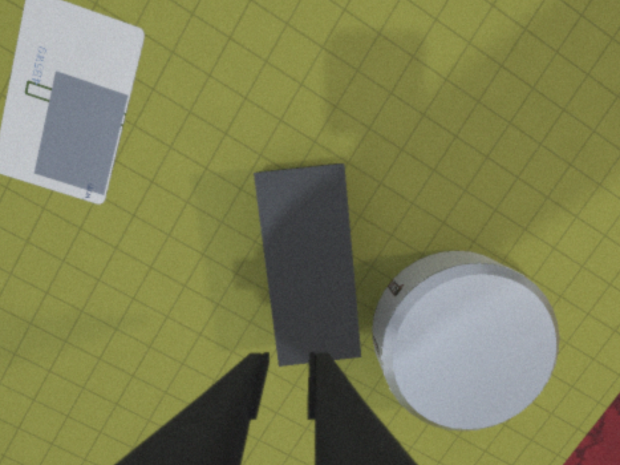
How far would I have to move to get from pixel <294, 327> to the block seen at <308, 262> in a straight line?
32 mm
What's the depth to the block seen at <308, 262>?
185 mm
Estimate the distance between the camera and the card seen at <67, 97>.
197 mm
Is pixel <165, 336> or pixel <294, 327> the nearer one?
Pixel <294, 327>
